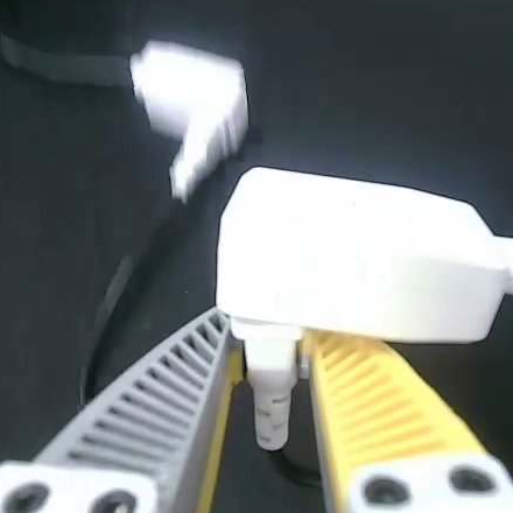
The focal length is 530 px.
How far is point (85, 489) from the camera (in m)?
0.070
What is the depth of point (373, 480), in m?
0.075
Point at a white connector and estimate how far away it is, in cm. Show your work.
Position in the image: (189, 90)
Opposite edges: (151, 127), (245, 92)
Apparent span = √((245 − 151)² + (127 − 92)²) = 100 px
True span ≈ 5.2 cm
Distance = focal length × true span / apparent span = 530 × 5.2 / 100 = 27.6 cm
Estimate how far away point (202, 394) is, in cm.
9.5
